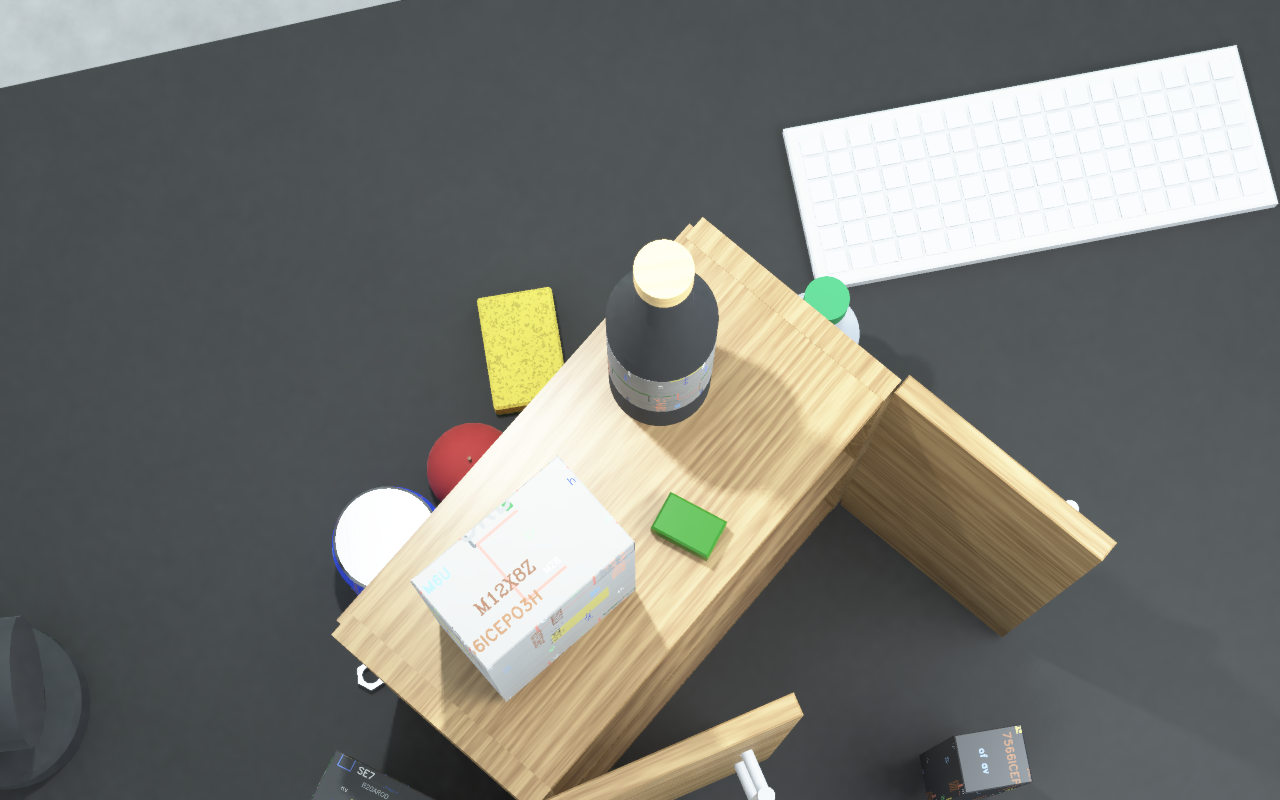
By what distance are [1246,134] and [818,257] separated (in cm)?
34.3

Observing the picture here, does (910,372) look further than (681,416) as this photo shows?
Yes

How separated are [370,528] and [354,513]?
0.051ft

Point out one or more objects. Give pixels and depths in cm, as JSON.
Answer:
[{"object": "bottle", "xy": [661, 336], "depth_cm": 119.2}, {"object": "box", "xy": [530, 578], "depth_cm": 115.9}]

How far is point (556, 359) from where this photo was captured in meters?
1.729

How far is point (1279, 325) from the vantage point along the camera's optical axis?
1763 millimetres

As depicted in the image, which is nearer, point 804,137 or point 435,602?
point 435,602

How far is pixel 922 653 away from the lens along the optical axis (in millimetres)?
1709

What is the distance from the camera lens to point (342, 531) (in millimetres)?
1620

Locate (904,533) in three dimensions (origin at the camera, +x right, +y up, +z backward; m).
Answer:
(0.188, -0.095, -1.654)

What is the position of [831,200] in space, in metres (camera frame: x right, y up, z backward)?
(0.146, 0.152, -1.769)

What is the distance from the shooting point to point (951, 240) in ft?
5.772

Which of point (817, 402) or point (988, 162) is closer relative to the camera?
point (817, 402)

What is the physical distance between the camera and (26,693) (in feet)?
5.102

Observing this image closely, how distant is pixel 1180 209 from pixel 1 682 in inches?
36.42

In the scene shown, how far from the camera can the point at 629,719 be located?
1.500 metres

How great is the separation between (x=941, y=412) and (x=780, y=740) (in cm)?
26.9

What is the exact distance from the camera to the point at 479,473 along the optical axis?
1349mm
